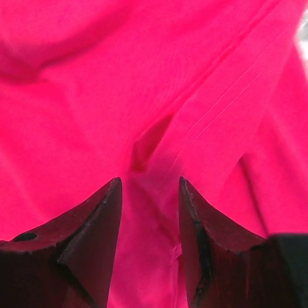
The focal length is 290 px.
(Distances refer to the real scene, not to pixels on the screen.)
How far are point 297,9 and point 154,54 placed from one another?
0.082m

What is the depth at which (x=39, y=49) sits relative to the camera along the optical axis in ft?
0.454

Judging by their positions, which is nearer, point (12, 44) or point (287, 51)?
point (12, 44)

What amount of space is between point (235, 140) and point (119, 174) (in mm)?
72

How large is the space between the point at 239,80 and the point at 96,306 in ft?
0.423

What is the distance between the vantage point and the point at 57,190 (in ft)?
0.585

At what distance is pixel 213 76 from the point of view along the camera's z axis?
0.514ft

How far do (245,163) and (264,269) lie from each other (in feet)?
0.496

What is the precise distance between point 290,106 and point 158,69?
86 mm

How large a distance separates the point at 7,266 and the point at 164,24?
0.145 meters

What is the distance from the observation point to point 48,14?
5.30 inches

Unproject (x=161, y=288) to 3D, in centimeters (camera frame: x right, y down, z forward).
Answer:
(0.5, 8.9, 19.1)

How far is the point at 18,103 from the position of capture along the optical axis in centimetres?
16.3

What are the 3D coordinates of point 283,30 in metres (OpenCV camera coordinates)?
(0.070, -0.068, 0.153)

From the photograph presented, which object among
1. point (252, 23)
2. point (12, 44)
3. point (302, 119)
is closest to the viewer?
point (12, 44)

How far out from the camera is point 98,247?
9.7 cm

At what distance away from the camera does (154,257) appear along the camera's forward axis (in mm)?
187

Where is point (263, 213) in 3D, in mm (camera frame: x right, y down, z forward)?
(75, 40, 193)

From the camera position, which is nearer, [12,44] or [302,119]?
[12,44]

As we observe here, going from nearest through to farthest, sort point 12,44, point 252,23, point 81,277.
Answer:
point 81,277 < point 12,44 < point 252,23

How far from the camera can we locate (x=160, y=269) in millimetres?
189

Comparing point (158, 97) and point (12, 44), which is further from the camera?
point (158, 97)

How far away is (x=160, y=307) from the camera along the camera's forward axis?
7.66 inches
